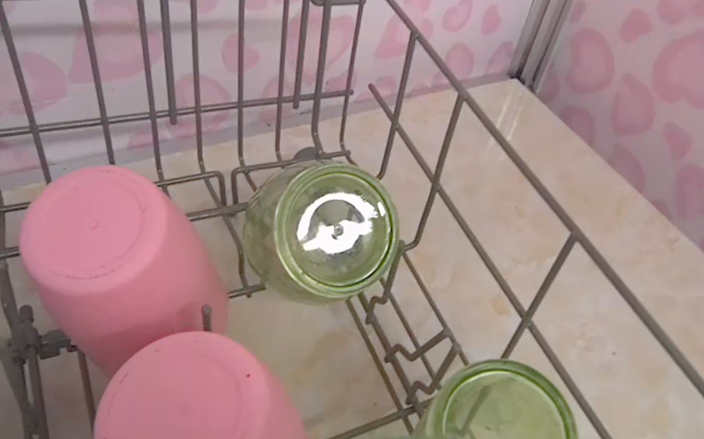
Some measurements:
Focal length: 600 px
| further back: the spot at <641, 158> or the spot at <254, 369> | the spot at <641, 158> |
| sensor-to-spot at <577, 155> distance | 24 in |
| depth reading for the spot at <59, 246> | 10 in |
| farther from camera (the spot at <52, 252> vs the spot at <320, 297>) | the spot at <320, 297> |
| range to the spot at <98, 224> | 10 in |
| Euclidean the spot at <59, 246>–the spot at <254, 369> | 4 in |
